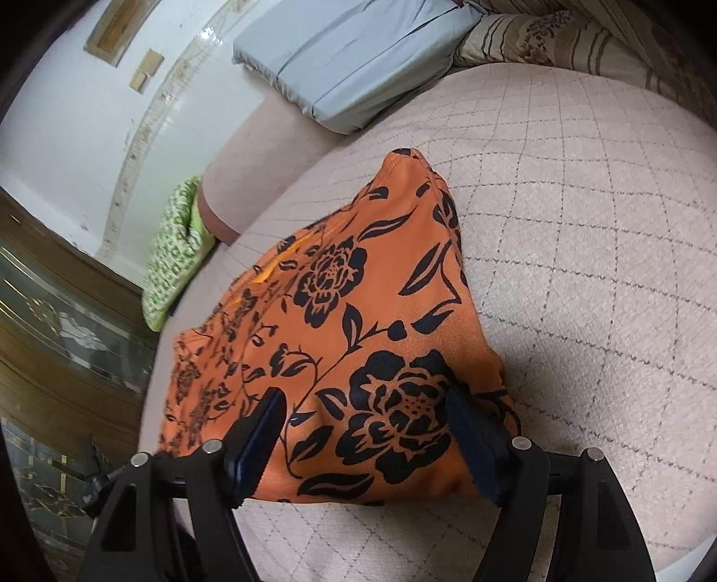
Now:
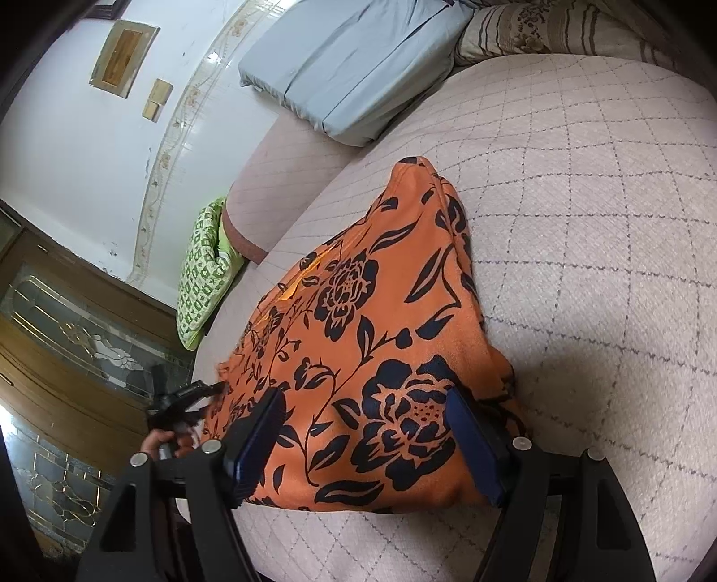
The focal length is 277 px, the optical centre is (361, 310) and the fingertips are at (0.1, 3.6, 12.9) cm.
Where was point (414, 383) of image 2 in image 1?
[407, 376]
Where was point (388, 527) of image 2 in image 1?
[371, 517]
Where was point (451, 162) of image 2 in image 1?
[443, 159]
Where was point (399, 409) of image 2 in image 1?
[389, 401]
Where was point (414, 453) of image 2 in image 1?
[405, 446]
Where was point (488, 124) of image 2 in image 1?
[482, 126]
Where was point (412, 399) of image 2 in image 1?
[404, 392]
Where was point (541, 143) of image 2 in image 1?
[536, 152]
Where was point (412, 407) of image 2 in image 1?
[404, 400]
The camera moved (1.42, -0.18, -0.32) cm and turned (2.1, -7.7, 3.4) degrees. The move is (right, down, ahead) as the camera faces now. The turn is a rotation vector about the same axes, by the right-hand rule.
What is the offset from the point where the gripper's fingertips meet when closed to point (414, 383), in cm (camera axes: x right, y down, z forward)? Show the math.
Same point in image 1: (407, 376)
Lens distortion: small
Without the rotation = (407, 376) rotated by (-2.1, 7.7, -3.4) degrees = (451, 385)
Parallax in x = 451 - 414 = 37 px
Pixels from centre = 451 - 361 = 90 px
Depth = (focal length · move right - pixels from centre · move ahead) / parallax = (277 · 1.42 - 90 · (-0.32)) / 37 = (393.34 - (-28.8)) / 37 = 422.14 / 37 = 11.4 cm
Right of the camera ≈ 2.3 cm
Down from the camera ≈ 3.2 cm
Offset = (right, down, depth) - fingertips = (2.3, 3.2, 11.4) - (0.1, 3.6, 12.9) = (2.2, -0.4, -1.5) cm
Between the fingers? maybe
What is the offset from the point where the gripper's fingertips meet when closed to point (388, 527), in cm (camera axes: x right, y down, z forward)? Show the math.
Same point in image 1: (371, 517)
Lens distortion: large, but it has little effect on this depth
Without the rotation = (371, 517) rotated by (-2.1, 7.7, -3.4) degrees = (423, 535)
Parallax in x = 423 - 388 = 35 px
Pixels from centre = 423 - 361 = 62 px
Depth = (focal length · move right - pixels from centre · move ahead) / parallax = (277 · 1.42 - 62 · (-0.32)) / 35 = (393.34 - (-19.84)) / 35 = 413.18 / 35 = 11.8 cm
Right of the camera ≈ 1.5 cm
Down from the camera ≈ 12.1 cm
Offset = (right, down, depth) - fingertips = (1.5, 12.1, 11.8) - (0.1, 3.6, 12.9) = (1.4, 8.5, -1.1) cm
Between the fingers? no
